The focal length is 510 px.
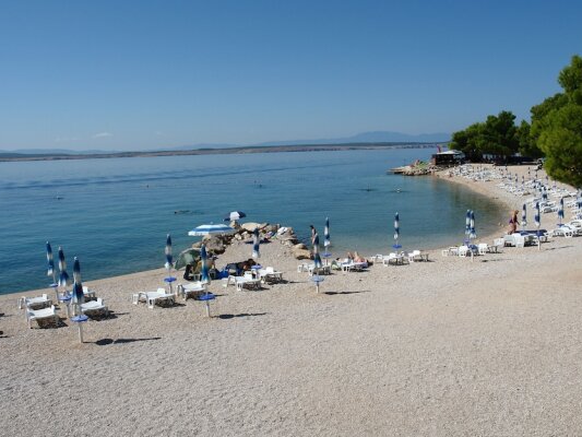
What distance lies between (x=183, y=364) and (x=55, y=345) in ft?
11.8

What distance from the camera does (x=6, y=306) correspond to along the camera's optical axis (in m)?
15.8

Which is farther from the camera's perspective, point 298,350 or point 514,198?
point 514,198

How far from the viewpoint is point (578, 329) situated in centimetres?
991

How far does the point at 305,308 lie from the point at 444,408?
6.00m

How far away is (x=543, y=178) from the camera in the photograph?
158ft

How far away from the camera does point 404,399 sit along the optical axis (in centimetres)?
764

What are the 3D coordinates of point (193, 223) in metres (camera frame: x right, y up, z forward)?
(-7.26, -0.37, 38.09)

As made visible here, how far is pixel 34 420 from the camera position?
773 centimetres

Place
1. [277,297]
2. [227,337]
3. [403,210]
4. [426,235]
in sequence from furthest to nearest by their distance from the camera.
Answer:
[403,210] → [426,235] → [277,297] → [227,337]

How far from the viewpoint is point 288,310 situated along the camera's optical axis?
12.9 m

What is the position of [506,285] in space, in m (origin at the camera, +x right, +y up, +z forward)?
(5.83, -1.82, 13.71)

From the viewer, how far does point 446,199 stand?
146ft

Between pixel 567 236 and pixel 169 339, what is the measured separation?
17.5 meters

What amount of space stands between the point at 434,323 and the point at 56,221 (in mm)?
39580

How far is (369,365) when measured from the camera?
8937mm

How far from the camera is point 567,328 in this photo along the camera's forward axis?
10013mm

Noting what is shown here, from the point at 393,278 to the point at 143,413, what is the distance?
1012 cm

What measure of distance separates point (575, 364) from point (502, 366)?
46.4 inches

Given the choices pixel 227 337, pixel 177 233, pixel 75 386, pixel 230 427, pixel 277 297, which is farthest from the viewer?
pixel 177 233

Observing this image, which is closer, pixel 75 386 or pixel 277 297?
pixel 75 386

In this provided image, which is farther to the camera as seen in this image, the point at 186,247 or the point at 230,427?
the point at 186,247

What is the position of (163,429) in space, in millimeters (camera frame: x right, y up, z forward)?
(-1796, -2972, 7174)
